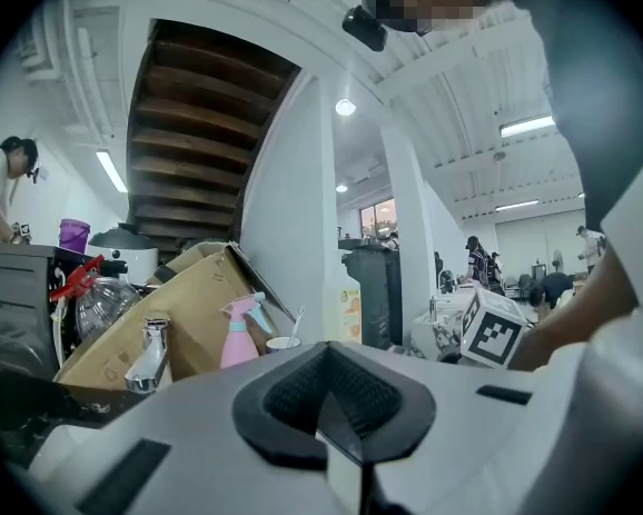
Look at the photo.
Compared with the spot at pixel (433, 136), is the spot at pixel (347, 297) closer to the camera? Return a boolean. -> True
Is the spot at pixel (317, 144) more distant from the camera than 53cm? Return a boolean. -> True
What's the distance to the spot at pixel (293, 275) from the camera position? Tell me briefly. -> 100.5cm.
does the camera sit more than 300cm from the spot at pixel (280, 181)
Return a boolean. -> False
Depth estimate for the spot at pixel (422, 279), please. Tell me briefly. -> Looks like 118.6cm.
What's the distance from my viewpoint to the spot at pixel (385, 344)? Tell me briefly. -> About 111.5cm from the camera.
